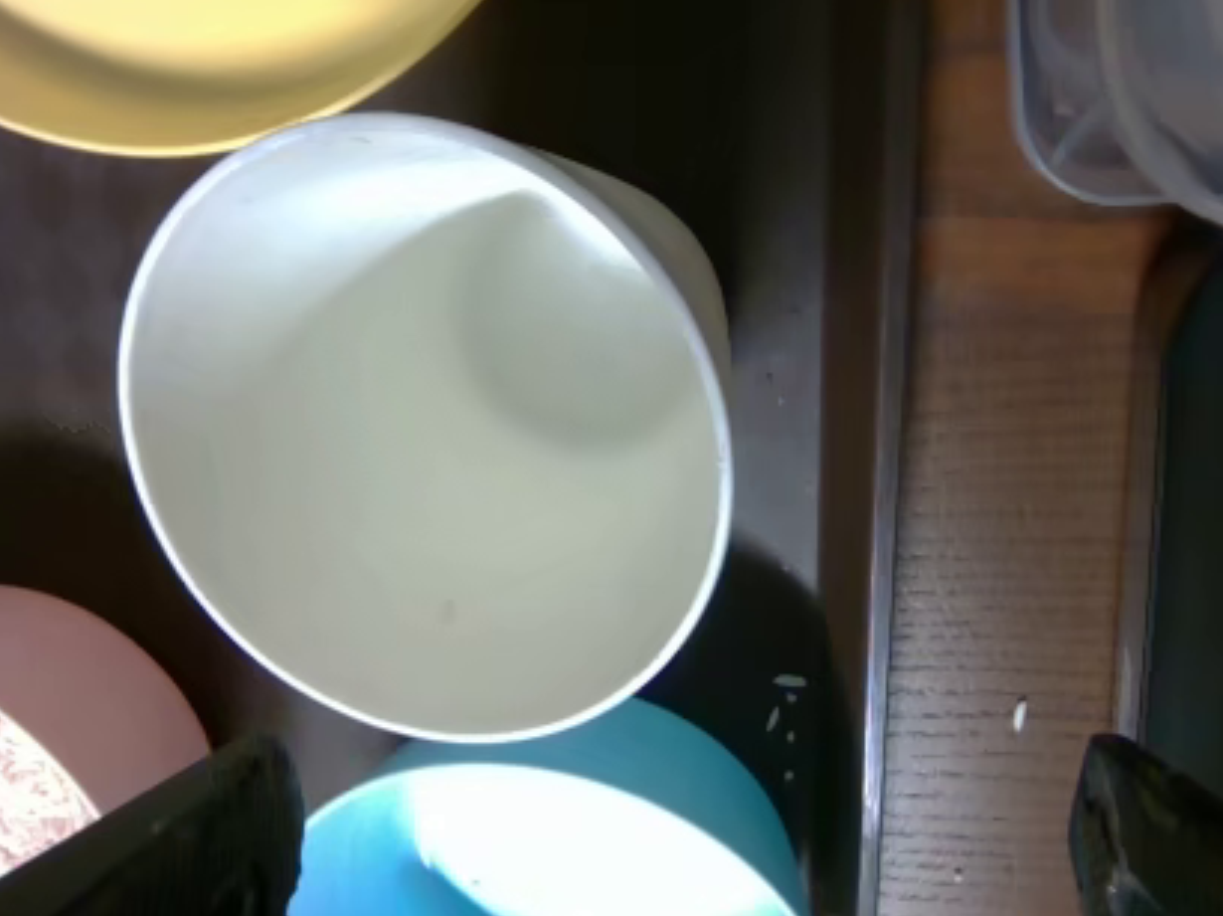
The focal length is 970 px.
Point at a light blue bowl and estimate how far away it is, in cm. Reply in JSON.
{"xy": [553, 869], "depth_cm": 23.6}
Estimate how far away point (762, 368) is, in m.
0.19
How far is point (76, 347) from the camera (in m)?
0.21
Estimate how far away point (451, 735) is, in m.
0.12
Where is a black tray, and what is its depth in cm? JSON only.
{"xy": [693, 55], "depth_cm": 17.2}
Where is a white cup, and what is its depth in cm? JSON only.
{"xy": [428, 335], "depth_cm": 18.1}
